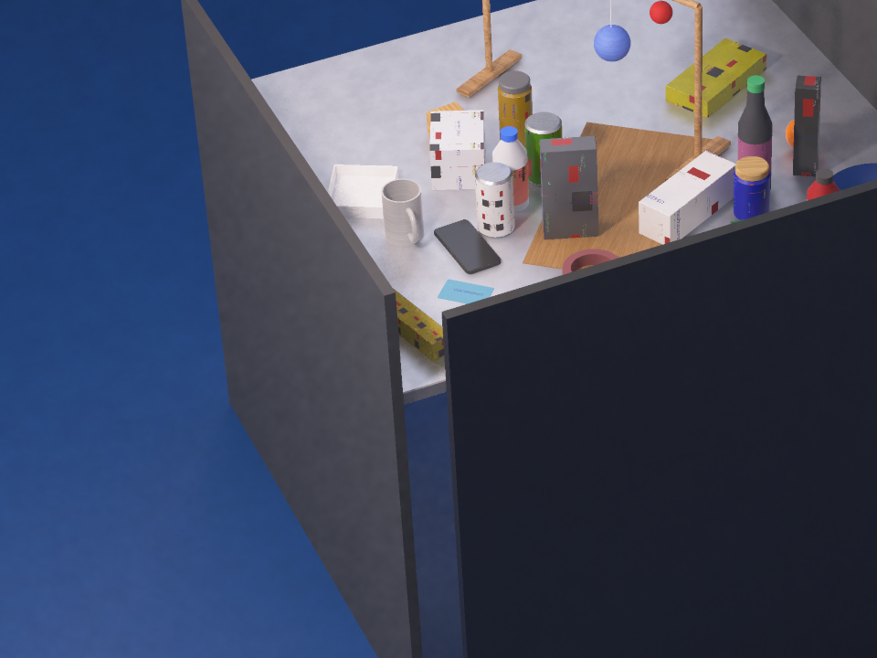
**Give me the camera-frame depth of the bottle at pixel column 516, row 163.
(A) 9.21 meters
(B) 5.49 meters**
B

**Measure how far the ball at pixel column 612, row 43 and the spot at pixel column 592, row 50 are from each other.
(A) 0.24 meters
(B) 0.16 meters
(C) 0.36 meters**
C

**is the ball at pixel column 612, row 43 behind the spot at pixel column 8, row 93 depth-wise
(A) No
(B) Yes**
A

